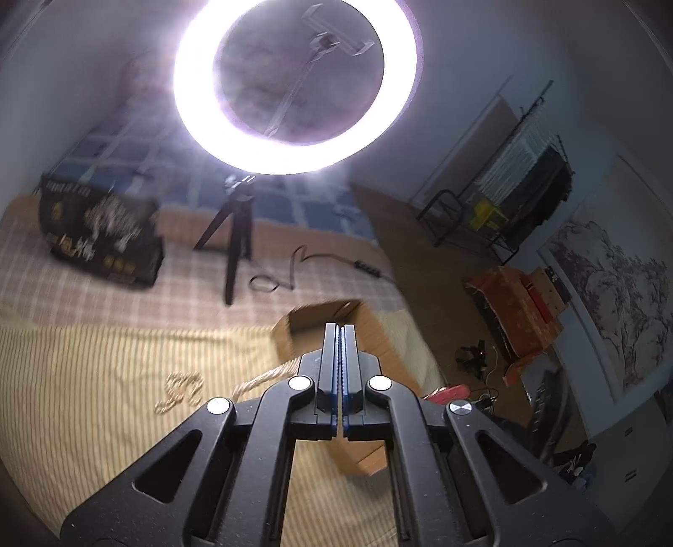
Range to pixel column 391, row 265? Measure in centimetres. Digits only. 138.7
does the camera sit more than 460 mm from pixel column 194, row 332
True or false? False.
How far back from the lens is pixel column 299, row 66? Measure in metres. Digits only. 0.205
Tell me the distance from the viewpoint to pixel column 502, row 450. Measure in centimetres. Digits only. 4.3
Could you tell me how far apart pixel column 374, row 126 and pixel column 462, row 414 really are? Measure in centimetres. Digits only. 31.3
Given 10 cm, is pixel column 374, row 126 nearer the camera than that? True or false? False.
